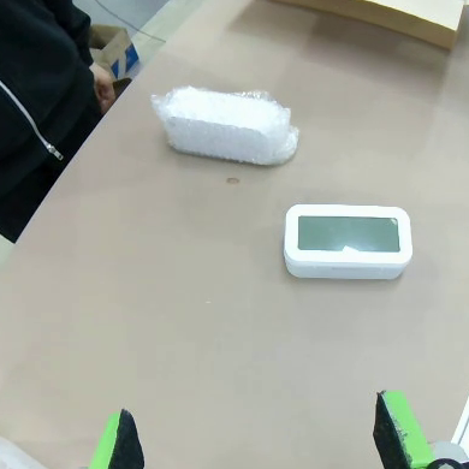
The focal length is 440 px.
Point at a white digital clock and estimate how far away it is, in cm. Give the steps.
Location: (349, 242)
Opposite edges: (284, 241), (410, 241)
Size in the image = 410 - 284 = 126 px
Physical size ≈ 13.6 cm
Distance from the camera = focal length × physical size / size in the image = 440 × 13.6 / 126 = 47.5 cm
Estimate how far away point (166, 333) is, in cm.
48.4
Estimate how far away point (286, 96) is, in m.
0.576
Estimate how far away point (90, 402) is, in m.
0.468
